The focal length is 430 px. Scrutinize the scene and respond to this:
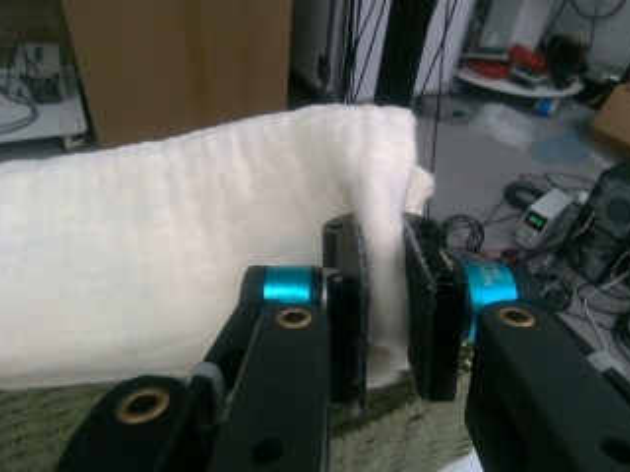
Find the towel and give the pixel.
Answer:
(154, 258)

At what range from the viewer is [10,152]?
4.971ft

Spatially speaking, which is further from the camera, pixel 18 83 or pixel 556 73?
pixel 556 73

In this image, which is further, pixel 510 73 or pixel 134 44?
pixel 510 73

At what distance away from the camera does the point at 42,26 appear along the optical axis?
6.633 ft

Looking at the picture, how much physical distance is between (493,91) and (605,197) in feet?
5.234

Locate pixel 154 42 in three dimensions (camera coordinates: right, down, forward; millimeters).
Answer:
(-549, -666, 1485)

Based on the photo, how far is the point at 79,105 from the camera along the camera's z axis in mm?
1708

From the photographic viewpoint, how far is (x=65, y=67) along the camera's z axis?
6.377ft

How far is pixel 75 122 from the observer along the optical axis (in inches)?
63.51

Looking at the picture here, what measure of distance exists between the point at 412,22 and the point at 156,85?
0.970 metres

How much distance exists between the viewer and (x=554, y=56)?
8.306 ft

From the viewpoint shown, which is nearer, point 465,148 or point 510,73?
point 465,148

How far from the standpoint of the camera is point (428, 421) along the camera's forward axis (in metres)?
0.208

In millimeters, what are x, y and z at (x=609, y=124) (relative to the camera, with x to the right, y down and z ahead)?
(1462, -553, 2046)

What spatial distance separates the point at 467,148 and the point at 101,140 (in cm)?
160.6

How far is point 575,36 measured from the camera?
8.862 feet

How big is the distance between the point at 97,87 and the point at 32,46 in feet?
1.948
